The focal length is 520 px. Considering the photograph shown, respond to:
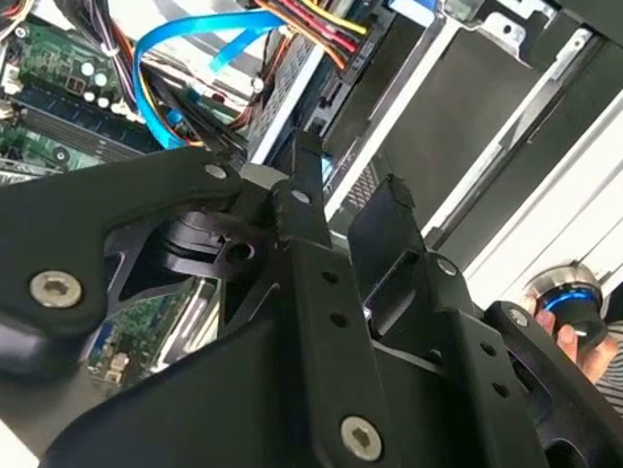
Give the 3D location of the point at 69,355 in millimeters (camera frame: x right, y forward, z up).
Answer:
(-30, 65, -15)

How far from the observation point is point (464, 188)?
21.9 centimetres

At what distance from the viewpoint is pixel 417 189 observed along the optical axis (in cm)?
29.9

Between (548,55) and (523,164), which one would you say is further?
(523,164)

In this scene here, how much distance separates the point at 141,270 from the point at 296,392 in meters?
0.04

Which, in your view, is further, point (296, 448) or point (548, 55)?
point (548, 55)

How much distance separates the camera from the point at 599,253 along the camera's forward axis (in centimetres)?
46.7

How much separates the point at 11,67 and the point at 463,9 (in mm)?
281

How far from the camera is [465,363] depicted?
87 millimetres

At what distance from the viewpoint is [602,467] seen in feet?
0.29

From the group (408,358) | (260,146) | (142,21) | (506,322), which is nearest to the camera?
(408,358)

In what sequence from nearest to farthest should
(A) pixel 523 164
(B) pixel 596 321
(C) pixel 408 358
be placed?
(C) pixel 408 358, (A) pixel 523 164, (B) pixel 596 321

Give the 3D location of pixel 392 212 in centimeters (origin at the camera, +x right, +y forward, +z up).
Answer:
(2.2, 13.9, 0.6)

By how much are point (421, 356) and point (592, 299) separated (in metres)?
0.43

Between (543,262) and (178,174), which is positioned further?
(543,262)

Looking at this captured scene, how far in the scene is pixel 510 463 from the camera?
0.232 ft

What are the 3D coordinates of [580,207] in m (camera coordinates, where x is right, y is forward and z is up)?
(0.226, 0.437, 0.023)

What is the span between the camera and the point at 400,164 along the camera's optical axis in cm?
33.3

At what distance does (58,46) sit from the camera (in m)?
0.32

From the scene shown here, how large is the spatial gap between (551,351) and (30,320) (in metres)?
0.10

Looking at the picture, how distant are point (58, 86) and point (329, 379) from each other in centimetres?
33.1

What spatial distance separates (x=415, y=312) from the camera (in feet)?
0.38
